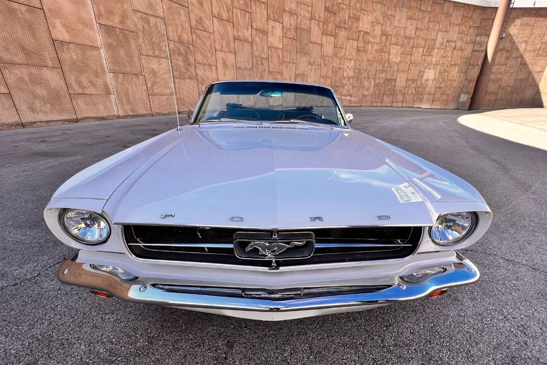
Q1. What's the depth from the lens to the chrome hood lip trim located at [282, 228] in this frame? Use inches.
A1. 38.1

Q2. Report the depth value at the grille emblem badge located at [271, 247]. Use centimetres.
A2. 105.5

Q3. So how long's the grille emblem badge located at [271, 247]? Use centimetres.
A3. 22.8

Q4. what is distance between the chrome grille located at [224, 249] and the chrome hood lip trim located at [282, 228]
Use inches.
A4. 11.4

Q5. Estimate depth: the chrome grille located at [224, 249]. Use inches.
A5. 43.9

